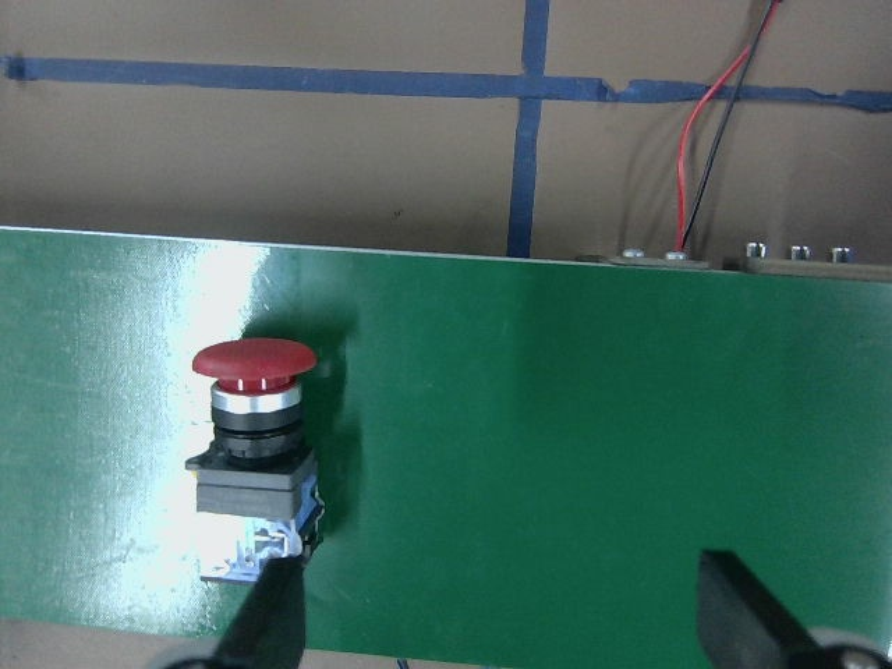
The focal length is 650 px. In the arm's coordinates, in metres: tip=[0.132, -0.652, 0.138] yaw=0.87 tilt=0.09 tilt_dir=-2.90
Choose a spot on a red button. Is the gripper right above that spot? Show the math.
Red button: pixel (258, 365)
Going straight down, the gripper lands at: (496, 482)
Error right in the picture ≈ -0.073 m
Error up in the picture ≈ 0.047 m
Picture right, in the arm's axes = (cos(yaw), sin(yaw)) = (cos(0.87), sin(0.87)) = (0.645, 0.764)
Picture up, in the arm's axes = (-sin(yaw), cos(yaw)) = (-0.764, 0.645)
Move = error right × picture right + error up × picture up = -0.073 × (0.645, 0.764) + 0.047 × (-0.764, 0.645) = (-0.083, -0.025) m
New position = tip + move = (0.132, -0.652) + (-0.083, -0.025) = (0.049, -0.677) m
Length of the move = √((-0.083)² + (-0.025)²) = 0.087 m
Lined up (within 0.02 m)? 0.087 ≥ 0.02, so no
